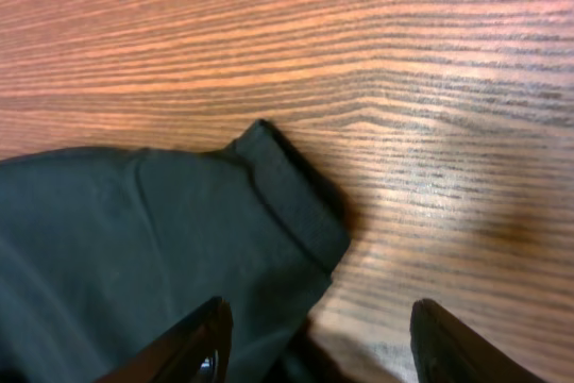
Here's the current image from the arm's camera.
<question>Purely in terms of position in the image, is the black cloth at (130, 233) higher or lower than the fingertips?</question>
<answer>higher</answer>
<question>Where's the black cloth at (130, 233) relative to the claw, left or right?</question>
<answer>left</answer>
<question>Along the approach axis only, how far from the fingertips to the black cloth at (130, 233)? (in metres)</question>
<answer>0.094m</answer>
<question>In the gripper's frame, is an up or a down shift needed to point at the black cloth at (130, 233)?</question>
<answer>down</answer>
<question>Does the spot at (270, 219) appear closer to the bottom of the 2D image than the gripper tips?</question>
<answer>no</answer>
